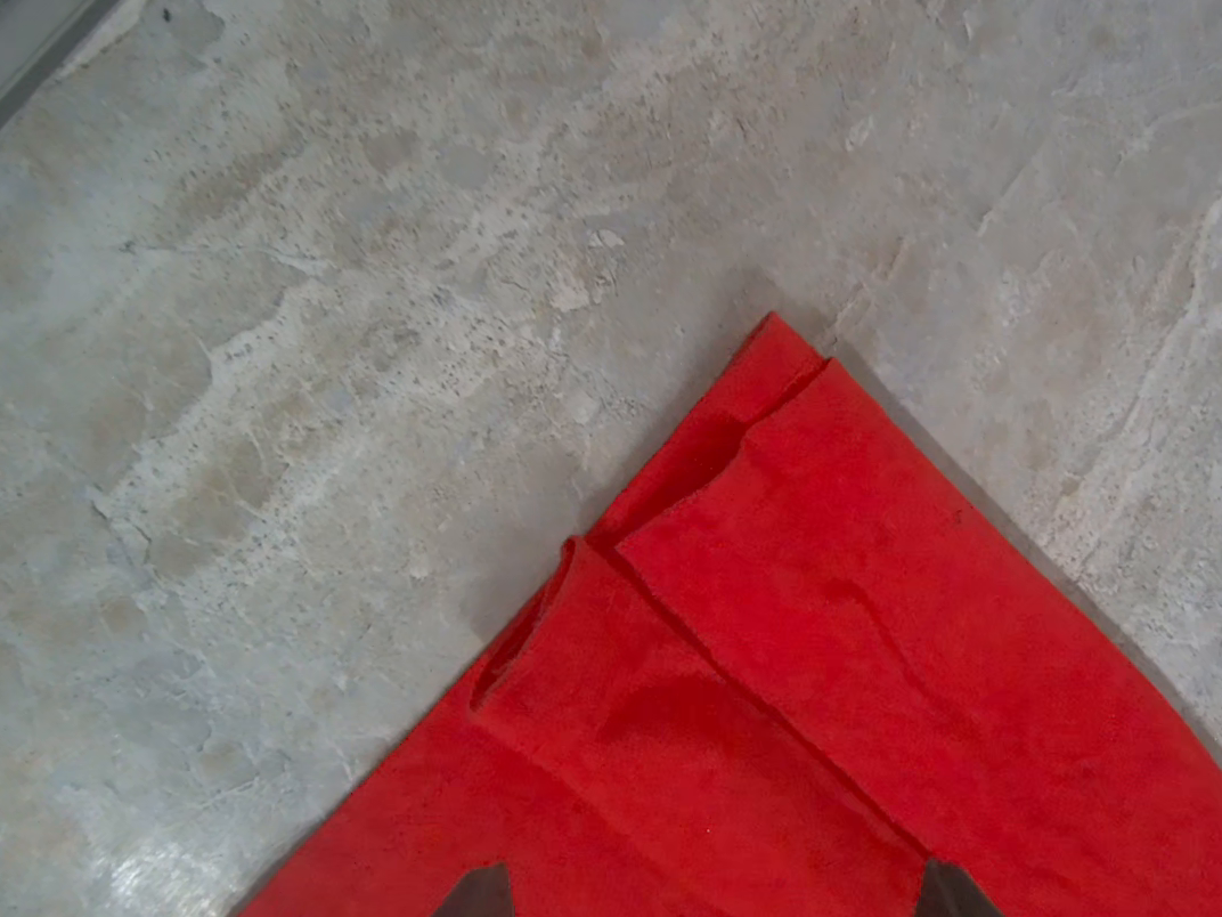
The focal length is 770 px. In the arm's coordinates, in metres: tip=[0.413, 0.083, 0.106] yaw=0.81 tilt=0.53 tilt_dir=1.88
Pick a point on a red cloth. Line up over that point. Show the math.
Red cloth: pixel (793, 690)
Spot straight below the gripper: (612, 687)
Offset right in the image: about 0.048 m
Offset up in the image: about -0.005 m
Image right, in the arm's axes = (cos(yaw), sin(yaw)) = (cos(0.81), sin(0.81)) = (0.689, 0.724)
Image up, in the arm's axes = (-sin(yaw), cos(yaw)) = (-0.724, 0.689)
Move = offset right * image right + offset up * image up = 0.048 * (0.689, 0.724) + (-0.005) * (-0.724, 0.689) = (0.037, 0.031) m
Goal = tip + move = (0.413, 0.083) + (0.037, 0.031) = (0.450, 0.114) m
Length of the move = sqrt(0.037^2 + 0.031^2) = 0.048 m
Already lined up (within 0.02 m)? 0.048 >= 0.02, so no
